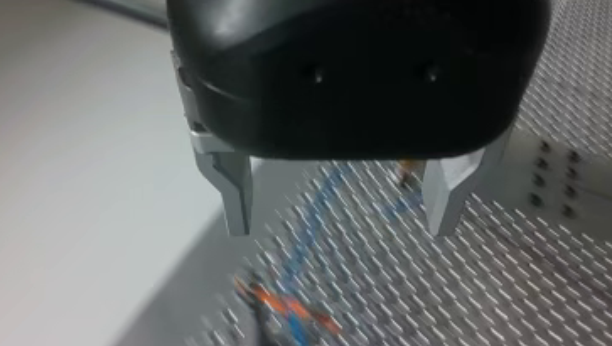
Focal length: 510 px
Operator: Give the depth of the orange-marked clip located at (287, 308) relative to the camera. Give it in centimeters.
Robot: Approximately 37.9cm.
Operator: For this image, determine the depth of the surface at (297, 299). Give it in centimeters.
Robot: Approximately 38.5cm.
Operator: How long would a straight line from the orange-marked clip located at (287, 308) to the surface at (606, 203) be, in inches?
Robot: Approximately 13.2in.
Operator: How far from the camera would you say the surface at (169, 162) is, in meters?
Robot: Approximately 0.506m.
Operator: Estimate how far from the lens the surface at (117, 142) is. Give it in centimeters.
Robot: Approximately 52.7cm.
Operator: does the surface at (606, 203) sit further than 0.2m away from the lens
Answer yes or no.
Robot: Yes.
